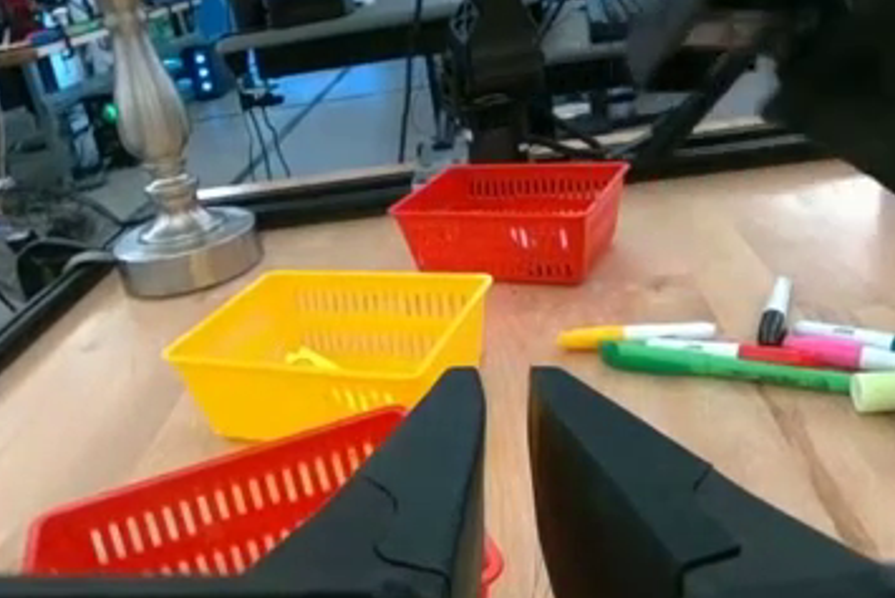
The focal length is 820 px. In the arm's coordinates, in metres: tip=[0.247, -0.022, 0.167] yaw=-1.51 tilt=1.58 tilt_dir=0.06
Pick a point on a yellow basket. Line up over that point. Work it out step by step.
Yellow basket: pixel (323, 346)
Spot straight below the gripper: below the picture
Gap right in the picture ≈ -0.097 m
Gap up in the picture ≈ 0.376 m
Picture right, in the arm's axes = (cos(yaw), sin(yaw)) = (cos(-1.51), sin(-1.51)) = (0.061, -0.998)
Picture up, in the arm's axes = (-sin(yaw), cos(yaw)) = (0.998, 0.061)
Move = gap right × picture right + gap up × picture up = -0.097 × (0.061, -0.998) + 0.376 × (0.998, 0.061) = (0.369, 0.120) m
Target = tip + move = (0.247, -0.022) + (0.369, 0.120) = (0.616, 0.098) m
Length of the move = √(0.369² + 0.120²) = 0.388 m
Already lined up (within 0.02 m)? 0.388 ≥ 0.02, so no
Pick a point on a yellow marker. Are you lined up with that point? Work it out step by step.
Yellow marker: pixel (588, 336)
Spot straight below the gripper: below the picture
Gap right in the picture ≈ 0.066 m
Gap up in the picture ≈ 0.342 m
Picture right, in the arm's axes = (cos(yaw), sin(yaw)) = (cos(-1.51), sin(-1.51)) = (0.061, -0.998)
Picture up, in the arm's axes = (-sin(yaw), cos(yaw)) = (0.998, 0.061)
Move = gap right × picture right + gap up × picture up = 0.066 × (0.061, -0.998) + 0.342 × (0.998, 0.061) = (0.345, -0.045) m
Target = tip + move = (0.247, -0.022) + (0.345, -0.045) = (0.592, -0.067) m
Length of the move = √(0.345² + (-0.045)²) = 0.348 m
Lined up (within 0.02 m)? 0.348 ≥ 0.02, so no
